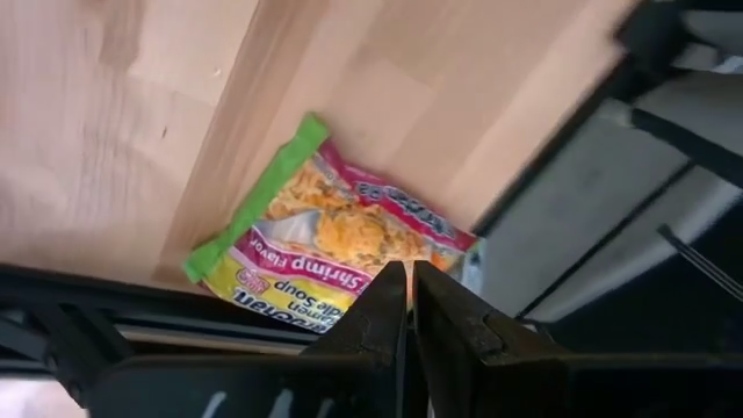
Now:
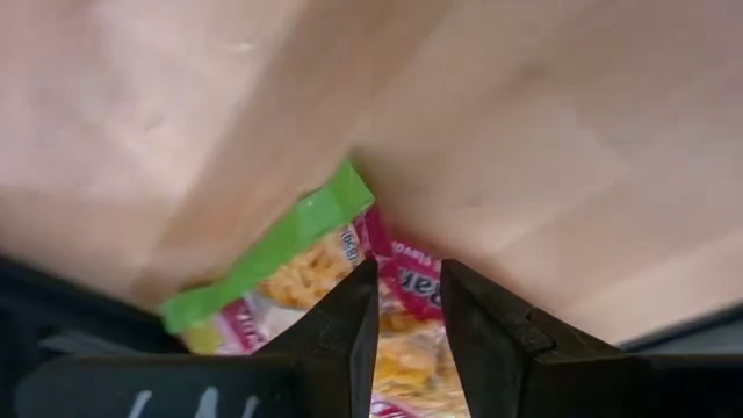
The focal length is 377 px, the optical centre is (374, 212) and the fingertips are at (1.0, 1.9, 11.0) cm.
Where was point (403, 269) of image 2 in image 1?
[357, 182]
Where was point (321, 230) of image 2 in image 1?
[301, 160]
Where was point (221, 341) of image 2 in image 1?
[239, 267]
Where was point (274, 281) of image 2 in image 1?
[272, 206]
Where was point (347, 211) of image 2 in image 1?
[315, 143]
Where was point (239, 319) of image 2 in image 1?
[251, 245]
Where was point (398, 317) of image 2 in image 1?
[355, 205]
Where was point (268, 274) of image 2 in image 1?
[268, 203]
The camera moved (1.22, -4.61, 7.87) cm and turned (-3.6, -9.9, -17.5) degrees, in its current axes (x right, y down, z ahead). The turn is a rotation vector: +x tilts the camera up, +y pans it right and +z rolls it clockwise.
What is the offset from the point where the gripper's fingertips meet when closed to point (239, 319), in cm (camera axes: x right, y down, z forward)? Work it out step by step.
Same point in image 1: (251, 245)
Lens distortion: small
Corrected for the turn = (251, 245) rotated by (3.6, 9.9, 17.5) degrees = (319, 193)
Disparity in y = 193 - 319 = -126 px
Pixels from centre = 193 - 212 = -19 px
Depth = (focal length * move down - pixels from centre * move ahead) / disparity = (377 * (-4.61) - (-19) * 7.87) / (-126) = (-1737.97 - (-149.53)) / (-126) = -1588.44 / (-126) = 12.6 cm
Right of the camera = (x - centre x) * depth / focal length = (239 - 374) * 12.6 / 377 = -4.5 cm
Down from the camera = (y - centre y) * depth / focal length = (319 - 212) * 12.6 / 377 = 3.6 cm
Offset = (right, down, depth) - fingertips = (-4.5, 3.6, 12.6) - (1.0, 1.9, 11.0) = (-5.5, 1.7, 1.6) cm
Is that point where the fingertips would close? no
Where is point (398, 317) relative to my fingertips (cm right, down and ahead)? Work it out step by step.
Same point in image 1: (355, 205)
Lens distortion: small
Corrected for the turn = (355, 205) rotated by (3.6, 9.9, 17.5) degrees = (426, 186)
Disparity in y = 186 - 317 = -131 px
Pixels from centre = 186 - 212 = -26 px
Depth = (focal length * move down - pixels from centre * move ahead) / disparity = (377 * (-4.61) - (-26) * 7.87) / (-131) = (-1737.97 - (-204.62)) / (-131) = -1533.35 / (-131) = 11.7 cm
Right of the camera = (x - centre x) * depth / focal length = (398 - 374) * 11.7 / 377 = 0.7 cm
Down from the camera = (y - centre y) * depth / focal length = (317 - 212) * 11.7 / 377 = 3.3 cm
Offset = (right, down, depth) - fingertips = (0.7, 3.3, 11.7) - (1.0, 1.9, 11.0) = (-0.3, 1.4, 0.7) cm
Is that point where the fingertips would close? maybe
